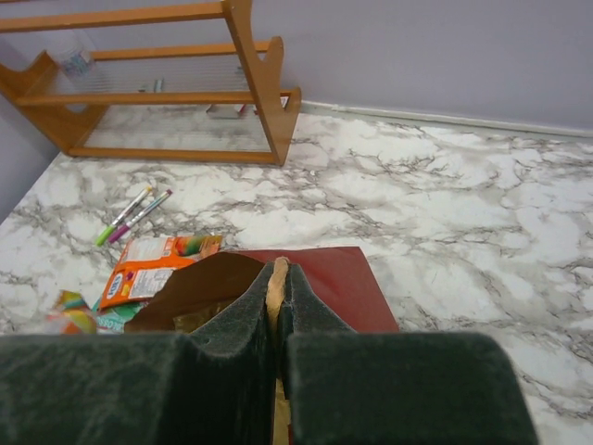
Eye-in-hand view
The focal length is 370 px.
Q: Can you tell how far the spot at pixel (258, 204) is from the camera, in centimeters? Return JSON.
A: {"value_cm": 63.8}
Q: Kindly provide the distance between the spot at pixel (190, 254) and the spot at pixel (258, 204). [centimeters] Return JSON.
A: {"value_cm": 14.7}
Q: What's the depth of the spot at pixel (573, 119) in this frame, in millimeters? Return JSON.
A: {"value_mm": 604}
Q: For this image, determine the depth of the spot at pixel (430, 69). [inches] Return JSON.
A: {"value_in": 24.2}
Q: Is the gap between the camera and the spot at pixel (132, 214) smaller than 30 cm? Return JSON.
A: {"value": false}
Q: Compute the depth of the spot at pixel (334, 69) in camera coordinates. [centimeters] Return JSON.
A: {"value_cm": 67.6}
